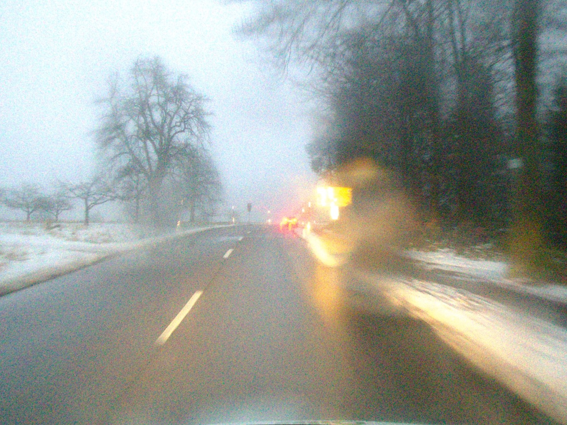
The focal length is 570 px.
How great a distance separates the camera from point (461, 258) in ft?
69.5

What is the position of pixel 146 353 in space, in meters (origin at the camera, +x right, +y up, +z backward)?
(-1.50, -1.47, -6.27)

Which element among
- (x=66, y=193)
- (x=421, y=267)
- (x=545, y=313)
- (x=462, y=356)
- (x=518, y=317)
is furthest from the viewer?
(x=66, y=193)

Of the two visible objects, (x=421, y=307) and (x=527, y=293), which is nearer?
(x=421, y=307)

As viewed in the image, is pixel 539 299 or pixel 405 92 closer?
pixel 539 299

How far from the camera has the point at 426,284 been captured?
38.4 ft

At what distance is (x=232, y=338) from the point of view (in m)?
6.87

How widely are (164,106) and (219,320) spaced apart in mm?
47880

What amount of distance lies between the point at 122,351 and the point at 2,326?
246cm

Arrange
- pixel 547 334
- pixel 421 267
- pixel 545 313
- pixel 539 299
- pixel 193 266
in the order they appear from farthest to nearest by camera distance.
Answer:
pixel 421 267, pixel 193 266, pixel 539 299, pixel 545 313, pixel 547 334

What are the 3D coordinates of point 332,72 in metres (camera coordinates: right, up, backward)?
(1.47, 4.00, -17.15)

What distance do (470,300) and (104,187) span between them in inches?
1209

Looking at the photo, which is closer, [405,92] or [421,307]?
[421,307]

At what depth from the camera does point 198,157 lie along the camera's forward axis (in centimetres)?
5628

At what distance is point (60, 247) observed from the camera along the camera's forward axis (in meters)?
21.6

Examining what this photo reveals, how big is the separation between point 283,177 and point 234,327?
47392 millimetres

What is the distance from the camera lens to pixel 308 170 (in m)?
54.9

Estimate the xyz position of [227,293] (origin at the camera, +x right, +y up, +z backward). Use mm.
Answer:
(-1053, -1442, -10788)

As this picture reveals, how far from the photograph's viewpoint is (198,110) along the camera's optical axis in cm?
5453

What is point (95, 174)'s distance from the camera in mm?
34767

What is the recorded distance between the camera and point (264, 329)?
7417mm

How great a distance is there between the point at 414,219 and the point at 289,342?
2186cm

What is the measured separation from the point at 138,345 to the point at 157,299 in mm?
3533
